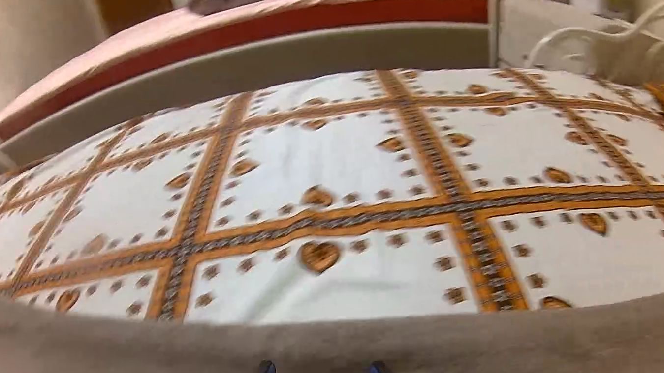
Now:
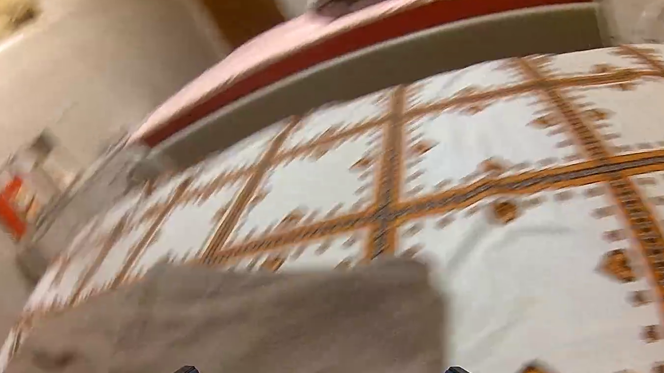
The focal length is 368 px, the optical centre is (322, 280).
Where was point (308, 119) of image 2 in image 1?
[146, 122]
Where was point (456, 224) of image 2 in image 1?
[261, 268]
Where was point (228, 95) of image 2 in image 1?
[87, 85]
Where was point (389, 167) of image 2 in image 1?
[206, 188]
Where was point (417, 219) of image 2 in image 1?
[221, 257]
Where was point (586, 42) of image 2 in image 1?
[472, 62]
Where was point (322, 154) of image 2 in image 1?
[144, 165]
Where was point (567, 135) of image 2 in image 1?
[419, 162]
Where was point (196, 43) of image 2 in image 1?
[81, 23]
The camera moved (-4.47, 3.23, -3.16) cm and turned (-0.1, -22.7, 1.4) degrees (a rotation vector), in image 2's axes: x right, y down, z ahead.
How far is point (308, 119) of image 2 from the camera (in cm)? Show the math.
In image 1: (146, 122)
Lens distortion: too large to triangulate
Estimated depth: about 54.7 cm
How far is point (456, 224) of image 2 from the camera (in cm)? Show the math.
In image 1: (261, 268)
Lens distortion: too large to triangulate
Estimated depth: about 25.0 cm
